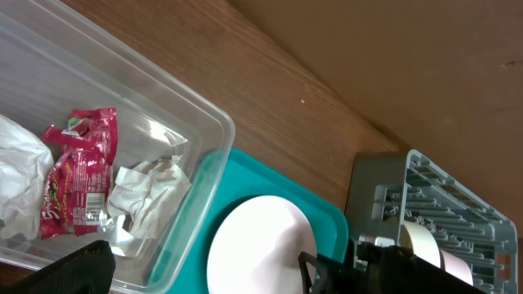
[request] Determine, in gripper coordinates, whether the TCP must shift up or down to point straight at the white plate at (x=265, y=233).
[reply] You'd move down.
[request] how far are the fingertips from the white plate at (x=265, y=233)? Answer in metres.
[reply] The white plate at (x=265, y=233) is 0.329 metres away.
